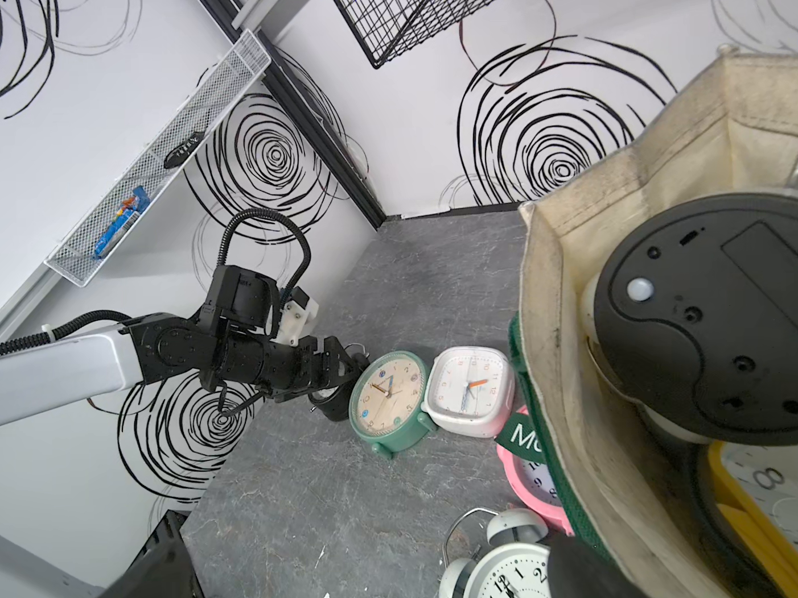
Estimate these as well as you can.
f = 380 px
> After a 200 millimeters push forward along its pointing axis, is the end effector still shy of the canvas bag at (561, 295)? (yes/no)
no
> What left-right and up-down translation of the end effector aligns it with the canvas bag at (561, 295), leaving depth alone in millimeters? Leave out the unit. Count right and up as positive.
[109, 11]
